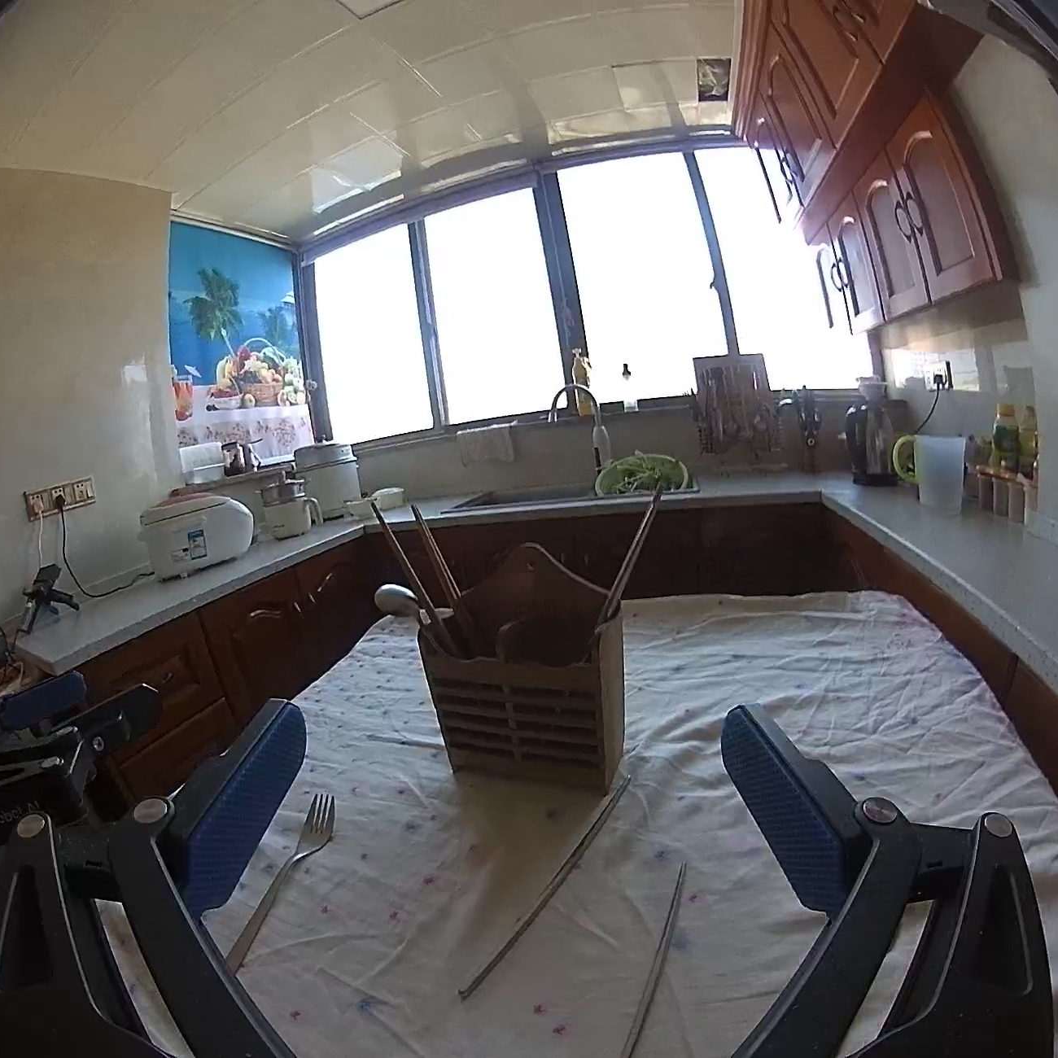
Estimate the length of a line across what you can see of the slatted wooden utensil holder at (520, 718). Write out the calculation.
Real span ≈ 18.8 cm
Edge pixels: (521, 548), (521, 777)
Apparent span = 777 - 548 = 229 px
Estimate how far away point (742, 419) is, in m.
1.49
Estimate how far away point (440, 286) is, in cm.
208.5
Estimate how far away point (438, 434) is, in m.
2.11
